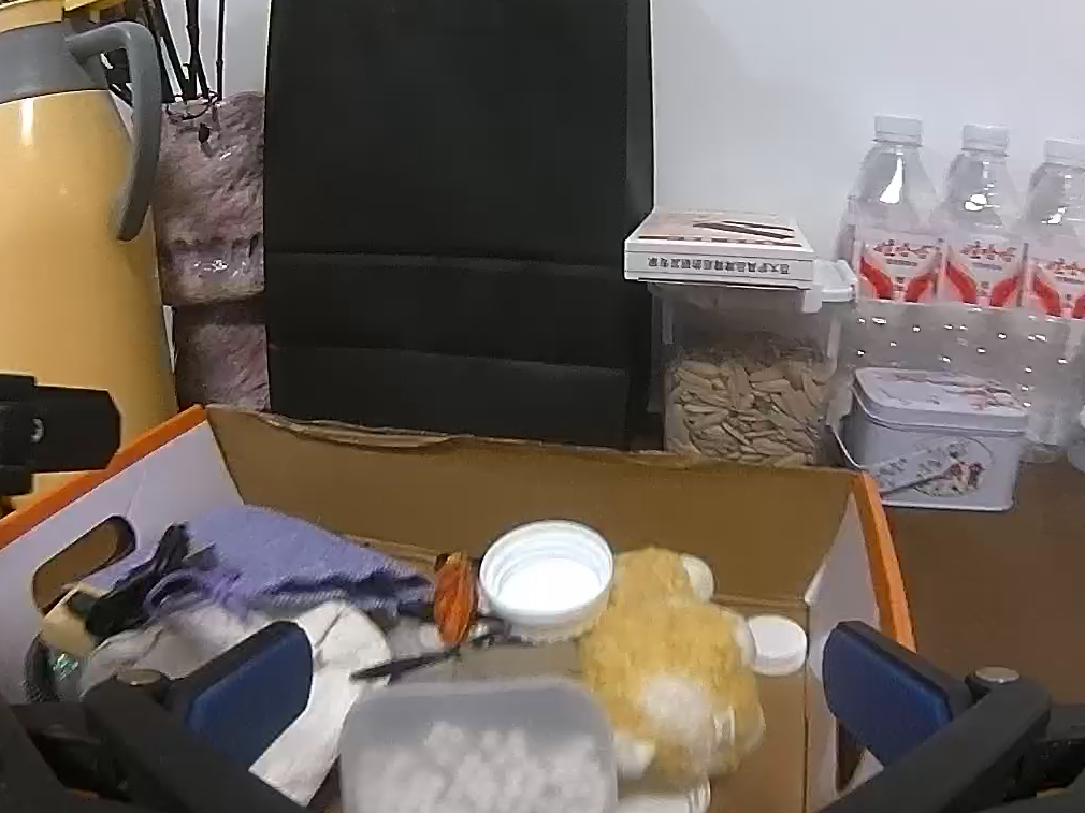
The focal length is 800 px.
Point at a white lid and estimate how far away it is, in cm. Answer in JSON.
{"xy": [547, 575], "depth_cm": 24.3}
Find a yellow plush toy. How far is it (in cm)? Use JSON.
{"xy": [670, 682], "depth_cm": 21.4}
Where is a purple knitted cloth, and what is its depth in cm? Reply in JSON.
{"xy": [294, 559], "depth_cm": 25.4}
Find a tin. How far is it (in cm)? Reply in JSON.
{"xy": [940, 429], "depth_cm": 43.0}
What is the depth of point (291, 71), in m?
0.47
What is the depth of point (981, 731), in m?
0.07
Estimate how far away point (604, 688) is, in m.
0.22
